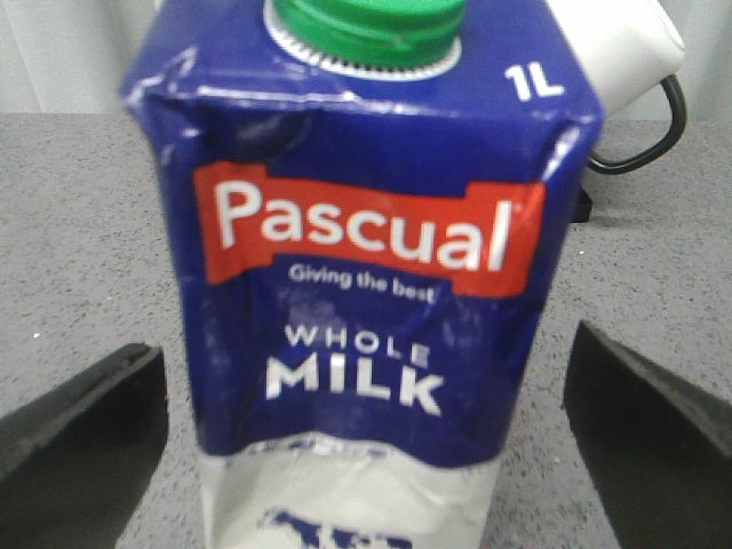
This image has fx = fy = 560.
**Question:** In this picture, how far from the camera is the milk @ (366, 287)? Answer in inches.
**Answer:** 3.9 inches

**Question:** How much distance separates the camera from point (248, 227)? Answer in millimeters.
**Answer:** 92 millimeters

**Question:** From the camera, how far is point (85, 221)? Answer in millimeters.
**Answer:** 378 millimeters

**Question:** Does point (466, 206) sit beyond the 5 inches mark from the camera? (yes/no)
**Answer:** No

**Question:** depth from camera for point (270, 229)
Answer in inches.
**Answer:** 3.7 inches

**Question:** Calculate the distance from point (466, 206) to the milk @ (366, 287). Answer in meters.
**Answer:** 0.023 meters

